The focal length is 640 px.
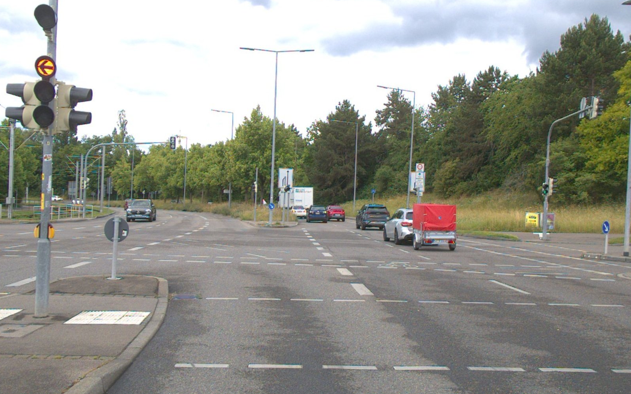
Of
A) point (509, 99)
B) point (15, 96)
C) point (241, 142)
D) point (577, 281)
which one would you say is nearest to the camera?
point (15, 96)

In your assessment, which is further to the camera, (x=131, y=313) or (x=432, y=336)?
(x=131, y=313)

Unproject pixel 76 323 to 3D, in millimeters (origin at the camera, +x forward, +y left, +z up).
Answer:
(7570, 2871, -1448)

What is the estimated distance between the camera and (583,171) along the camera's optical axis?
163ft

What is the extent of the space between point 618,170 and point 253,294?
43.7 m

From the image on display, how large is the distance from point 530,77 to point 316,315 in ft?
212

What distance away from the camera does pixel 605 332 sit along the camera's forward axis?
7.91 meters

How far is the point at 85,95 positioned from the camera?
7.90 m

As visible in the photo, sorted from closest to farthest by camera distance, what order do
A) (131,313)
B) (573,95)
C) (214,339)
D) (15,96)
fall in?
(214,339), (15,96), (131,313), (573,95)

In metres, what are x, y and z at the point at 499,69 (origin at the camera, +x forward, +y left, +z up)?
(71.29, -20.47, 13.47)

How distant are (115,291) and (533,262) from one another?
40.3ft

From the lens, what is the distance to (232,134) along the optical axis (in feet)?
237

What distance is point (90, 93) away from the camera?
25.8ft

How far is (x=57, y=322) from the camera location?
7.74m

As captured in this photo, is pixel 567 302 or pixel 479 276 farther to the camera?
pixel 479 276

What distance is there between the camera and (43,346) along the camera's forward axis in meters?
6.43

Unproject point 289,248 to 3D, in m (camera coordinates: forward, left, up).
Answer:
(22.52, 0.93, -1.74)

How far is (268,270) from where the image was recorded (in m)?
14.5

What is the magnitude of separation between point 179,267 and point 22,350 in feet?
27.1

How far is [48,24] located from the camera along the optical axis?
7586mm

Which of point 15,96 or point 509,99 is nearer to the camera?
point 15,96

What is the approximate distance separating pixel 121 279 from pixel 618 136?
45.0 m

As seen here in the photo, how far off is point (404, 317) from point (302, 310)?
4.81 ft
